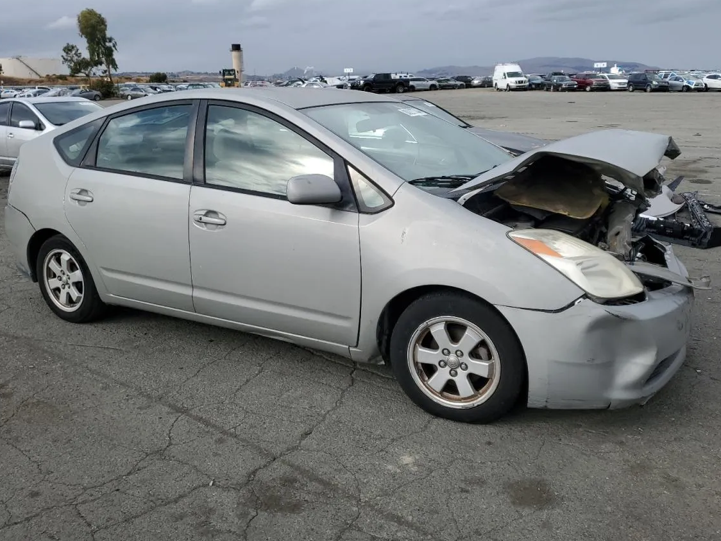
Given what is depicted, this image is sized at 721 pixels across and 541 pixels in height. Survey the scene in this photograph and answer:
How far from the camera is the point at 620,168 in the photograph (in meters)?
3.34

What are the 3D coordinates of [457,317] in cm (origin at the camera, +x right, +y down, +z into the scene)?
(45, 22, 328)

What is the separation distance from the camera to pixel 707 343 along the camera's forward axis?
14.5 feet

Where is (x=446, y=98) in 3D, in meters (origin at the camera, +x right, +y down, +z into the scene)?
(5.48, -10.93, 44.41)

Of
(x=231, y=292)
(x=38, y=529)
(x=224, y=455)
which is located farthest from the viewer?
(x=231, y=292)

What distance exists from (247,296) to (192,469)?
42.5 inches

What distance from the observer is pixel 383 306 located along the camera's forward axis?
349 cm

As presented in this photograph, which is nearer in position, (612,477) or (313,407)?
(612,477)

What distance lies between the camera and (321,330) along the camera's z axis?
3.73m

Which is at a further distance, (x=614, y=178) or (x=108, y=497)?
(x=614, y=178)

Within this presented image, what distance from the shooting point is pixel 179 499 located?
2.93 meters

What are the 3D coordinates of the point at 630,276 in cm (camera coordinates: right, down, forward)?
(124, 3, 323)

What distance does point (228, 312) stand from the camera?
4044mm

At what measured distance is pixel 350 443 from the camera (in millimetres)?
3338

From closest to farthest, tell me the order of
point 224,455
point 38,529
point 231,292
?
point 38,529
point 224,455
point 231,292

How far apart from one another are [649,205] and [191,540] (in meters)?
3.10

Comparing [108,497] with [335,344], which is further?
[335,344]

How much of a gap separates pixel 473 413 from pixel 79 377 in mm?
2300

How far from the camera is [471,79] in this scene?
75.1 metres

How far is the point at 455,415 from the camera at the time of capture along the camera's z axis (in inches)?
135

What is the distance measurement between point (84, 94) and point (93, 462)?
178ft

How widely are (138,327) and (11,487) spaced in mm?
1916

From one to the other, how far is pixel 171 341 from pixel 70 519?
1905mm
